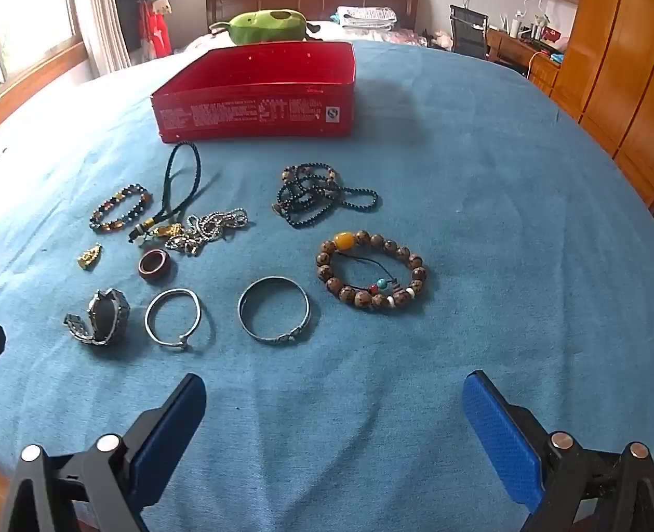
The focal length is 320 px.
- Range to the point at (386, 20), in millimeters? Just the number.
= 1832
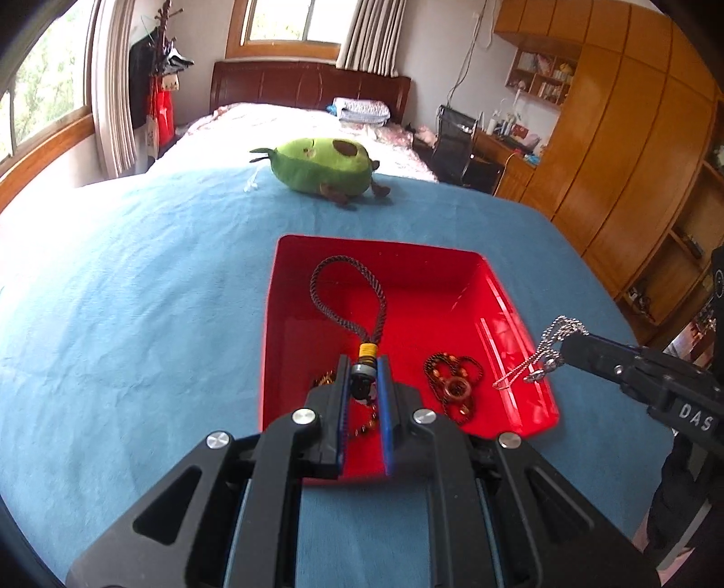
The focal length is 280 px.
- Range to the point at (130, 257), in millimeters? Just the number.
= 293
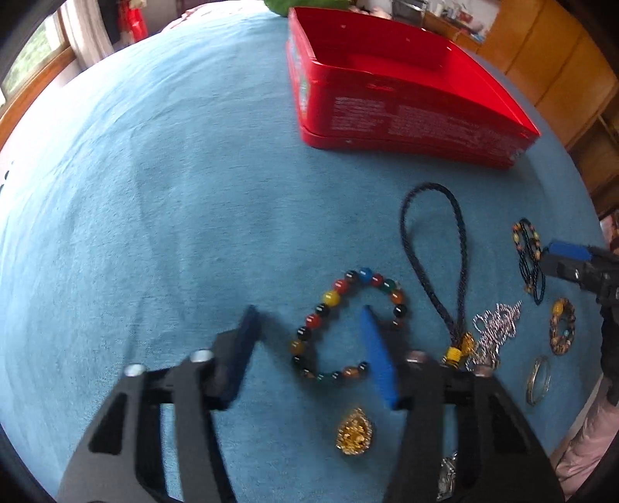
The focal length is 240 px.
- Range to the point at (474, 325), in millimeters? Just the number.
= 123
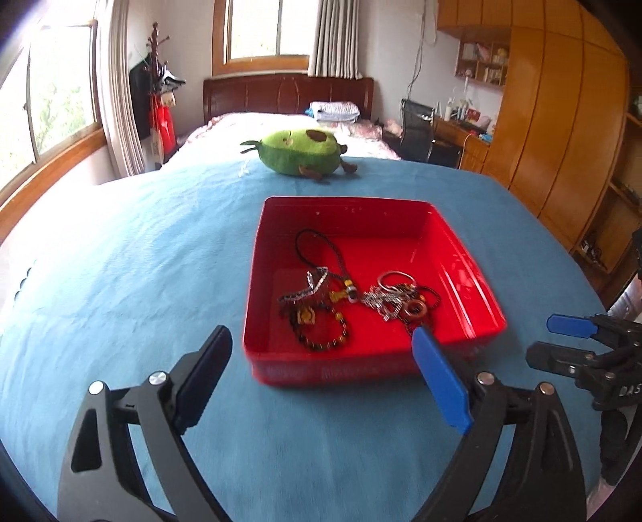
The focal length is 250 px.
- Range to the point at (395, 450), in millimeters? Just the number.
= 168
